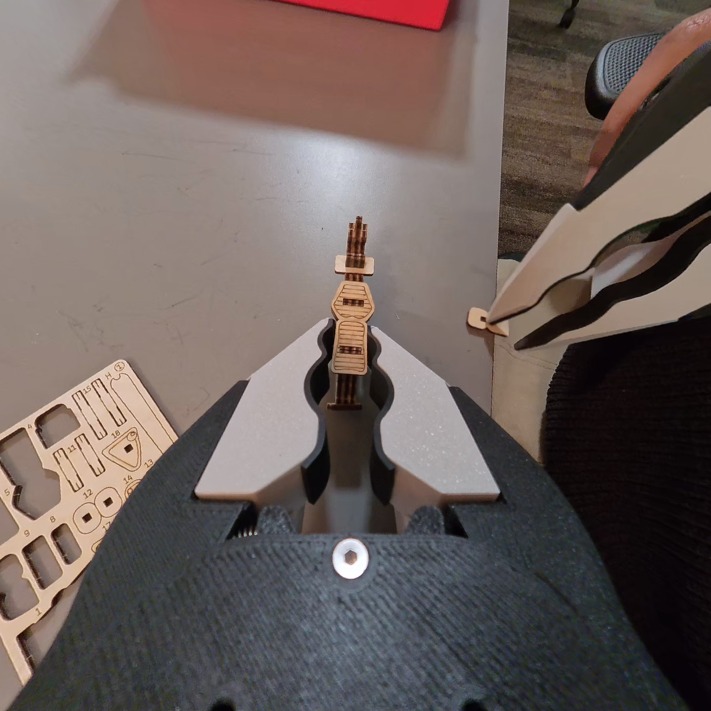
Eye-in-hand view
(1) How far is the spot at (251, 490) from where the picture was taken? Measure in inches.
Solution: Estimated at 2.5 in.
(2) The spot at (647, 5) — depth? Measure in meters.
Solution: Roughly 1.594 m from the viewpoint.
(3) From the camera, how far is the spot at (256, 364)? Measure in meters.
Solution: The spot at (256, 364) sits about 0.160 m away.
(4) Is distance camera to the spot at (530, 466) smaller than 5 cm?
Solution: no
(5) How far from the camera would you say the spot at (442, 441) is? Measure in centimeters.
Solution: Somewhere near 7.6 cm.
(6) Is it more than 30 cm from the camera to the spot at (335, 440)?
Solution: no
